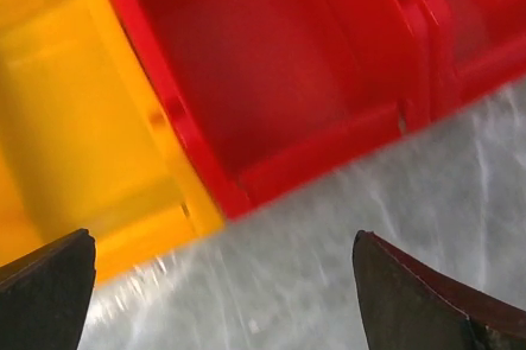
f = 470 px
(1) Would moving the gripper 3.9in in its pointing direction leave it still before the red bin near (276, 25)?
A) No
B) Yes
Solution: B
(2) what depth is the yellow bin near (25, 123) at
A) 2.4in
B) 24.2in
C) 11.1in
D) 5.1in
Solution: C
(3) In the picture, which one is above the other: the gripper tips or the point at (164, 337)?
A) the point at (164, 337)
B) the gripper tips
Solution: B
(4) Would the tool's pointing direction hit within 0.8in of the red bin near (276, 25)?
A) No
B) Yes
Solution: A
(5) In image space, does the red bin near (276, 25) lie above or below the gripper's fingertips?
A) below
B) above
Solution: B
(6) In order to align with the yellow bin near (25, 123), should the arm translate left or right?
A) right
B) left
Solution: B
